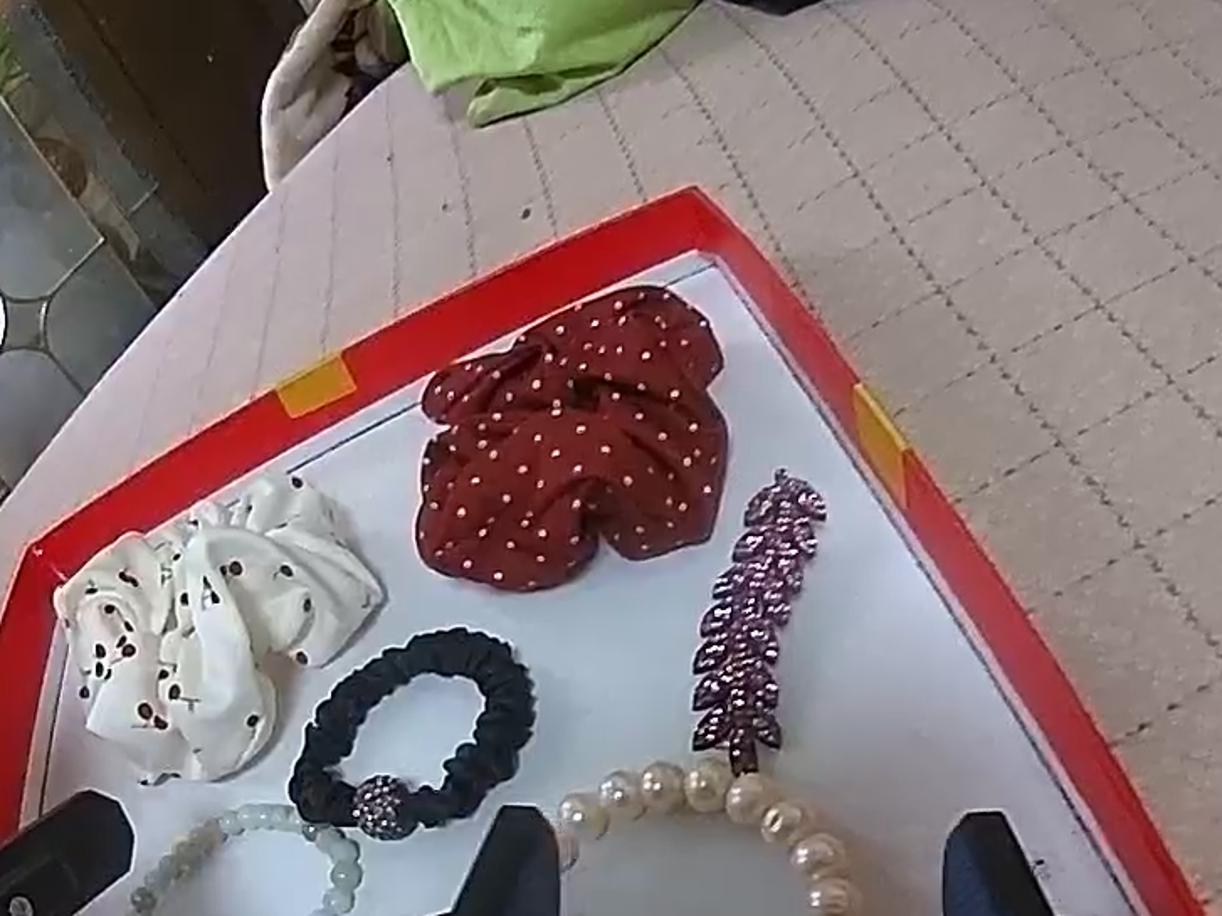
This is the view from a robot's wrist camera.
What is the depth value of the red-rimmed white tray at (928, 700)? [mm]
192
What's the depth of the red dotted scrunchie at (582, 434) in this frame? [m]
0.220
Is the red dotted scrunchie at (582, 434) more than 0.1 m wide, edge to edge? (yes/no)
No.
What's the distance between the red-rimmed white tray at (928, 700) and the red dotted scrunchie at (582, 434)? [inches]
3.6
